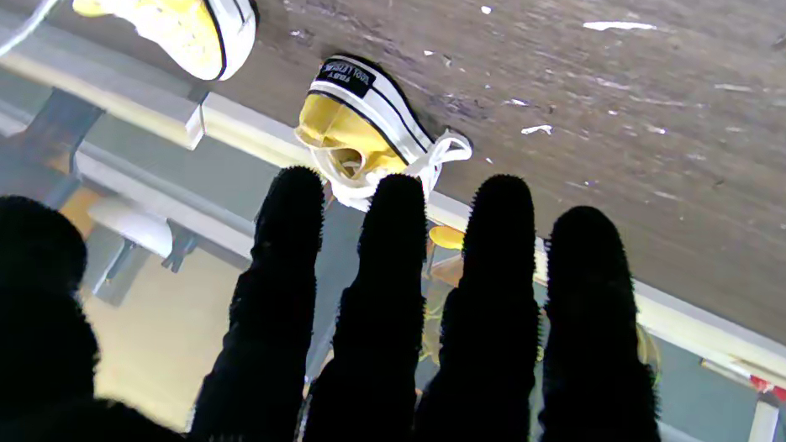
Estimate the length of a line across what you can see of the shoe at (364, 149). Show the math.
Real span: about 9.2 cm
Edges: (332, 189), (405, 99)
Apparent span = sqrt((405 - 332)^2 + (189 - 99)^2) = 116 px
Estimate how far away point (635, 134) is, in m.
0.25
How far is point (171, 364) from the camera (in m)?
0.59
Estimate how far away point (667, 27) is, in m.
0.16
